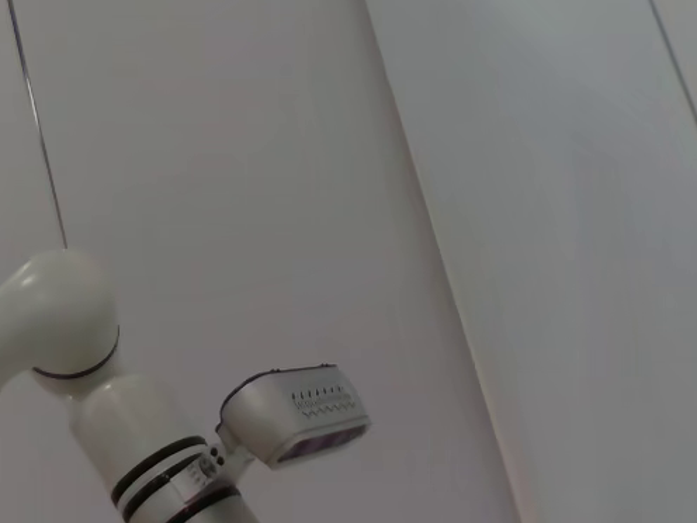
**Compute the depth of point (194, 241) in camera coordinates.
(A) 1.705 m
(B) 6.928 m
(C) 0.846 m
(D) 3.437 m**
C

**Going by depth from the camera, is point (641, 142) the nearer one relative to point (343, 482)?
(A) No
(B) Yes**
B

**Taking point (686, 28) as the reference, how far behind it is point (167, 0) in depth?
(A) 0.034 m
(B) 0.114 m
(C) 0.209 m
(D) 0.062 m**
C

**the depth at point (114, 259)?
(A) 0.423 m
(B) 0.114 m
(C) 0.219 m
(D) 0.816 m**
D

